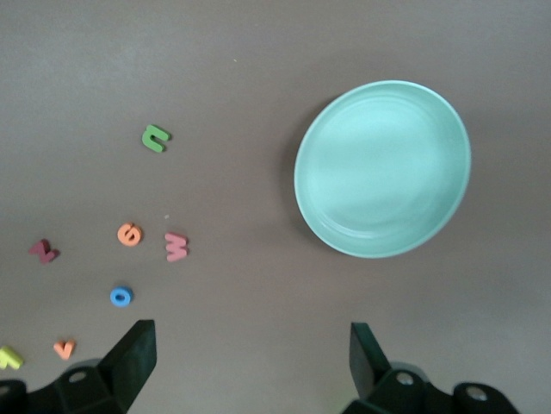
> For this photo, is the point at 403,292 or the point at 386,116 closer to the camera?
point at 386,116
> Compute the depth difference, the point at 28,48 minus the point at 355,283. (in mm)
-111
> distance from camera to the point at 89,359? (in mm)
452
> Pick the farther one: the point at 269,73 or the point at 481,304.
point at 481,304
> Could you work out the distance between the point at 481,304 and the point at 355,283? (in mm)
188
